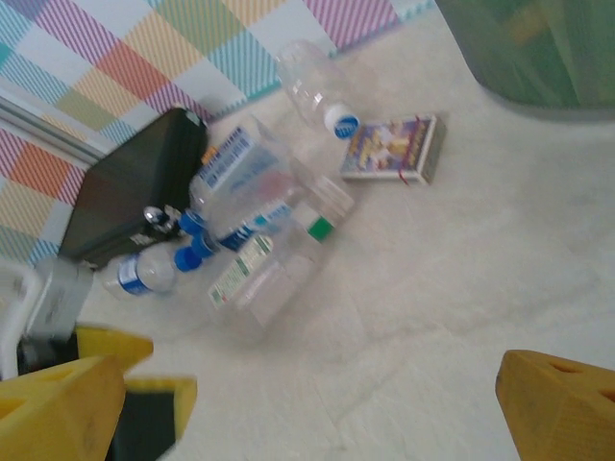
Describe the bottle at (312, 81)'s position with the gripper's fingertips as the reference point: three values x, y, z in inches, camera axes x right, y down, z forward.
(0.3, -7.5, 11.5)

